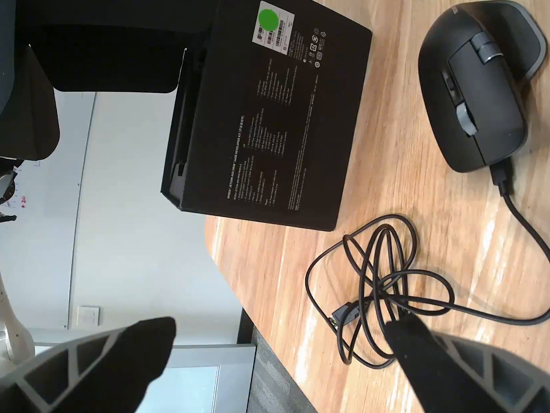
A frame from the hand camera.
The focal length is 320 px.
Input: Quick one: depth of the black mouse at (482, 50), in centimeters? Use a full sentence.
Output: In this image, the depth of the black mouse at (482, 50) is roughly 15.5 cm.
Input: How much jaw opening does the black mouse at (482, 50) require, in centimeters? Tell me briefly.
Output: The width of the black mouse at (482, 50) is 6.3 cm.
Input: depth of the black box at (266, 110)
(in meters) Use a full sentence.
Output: From the lens, the black box at (266, 110) is about 0.277 m away.
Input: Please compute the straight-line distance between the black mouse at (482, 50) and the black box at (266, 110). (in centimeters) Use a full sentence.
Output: The black box at (266, 110) lies at a distance from the black mouse at (482, 50) of about 17.1 cm.
